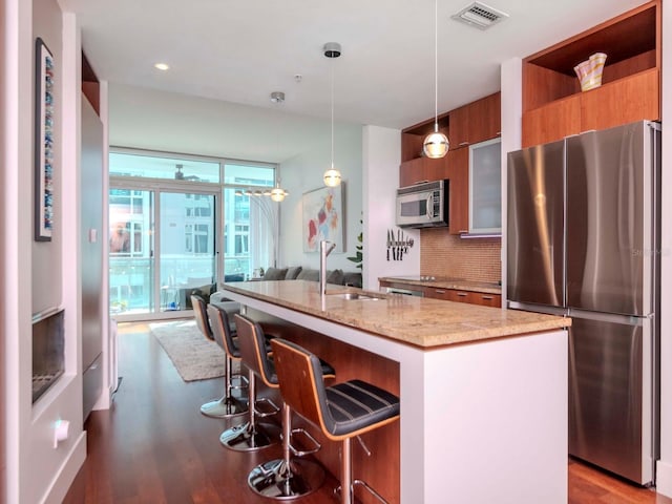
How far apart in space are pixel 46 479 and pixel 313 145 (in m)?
5.83

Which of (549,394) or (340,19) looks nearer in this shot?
(549,394)

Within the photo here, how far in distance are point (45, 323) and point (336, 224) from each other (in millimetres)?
4644

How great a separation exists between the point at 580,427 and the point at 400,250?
2692 millimetres

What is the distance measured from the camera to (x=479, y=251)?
4.33 metres

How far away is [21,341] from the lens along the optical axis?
1.71m

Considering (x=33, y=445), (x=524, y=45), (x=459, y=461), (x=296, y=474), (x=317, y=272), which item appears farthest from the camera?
(x=317, y=272)

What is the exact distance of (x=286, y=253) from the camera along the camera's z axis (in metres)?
8.40

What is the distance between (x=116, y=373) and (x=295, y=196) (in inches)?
190

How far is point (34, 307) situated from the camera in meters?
2.00

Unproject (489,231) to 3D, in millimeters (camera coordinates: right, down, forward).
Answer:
(1373, -183, 3848)

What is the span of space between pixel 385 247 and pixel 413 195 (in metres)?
0.66

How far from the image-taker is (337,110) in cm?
437

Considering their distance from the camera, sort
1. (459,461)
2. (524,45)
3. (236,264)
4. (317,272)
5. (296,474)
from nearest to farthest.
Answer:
1. (459,461)
2. (296,474)
3. (524,45)
4. (317,272)
5. (236,264)

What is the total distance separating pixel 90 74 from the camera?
11.1 feet

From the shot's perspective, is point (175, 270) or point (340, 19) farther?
point (175, 270)

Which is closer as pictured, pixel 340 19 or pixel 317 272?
pixel 340 19

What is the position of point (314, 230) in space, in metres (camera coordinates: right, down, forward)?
(-0.36, -0.36, 7.18)

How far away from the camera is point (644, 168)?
230 cm

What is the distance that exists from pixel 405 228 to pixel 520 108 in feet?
6.67

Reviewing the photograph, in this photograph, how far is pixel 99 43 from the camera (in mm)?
2947

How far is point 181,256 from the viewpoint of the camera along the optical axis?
25.2 ft

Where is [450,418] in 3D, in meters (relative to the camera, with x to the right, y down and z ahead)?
(0.40, 0.58, 1.51)
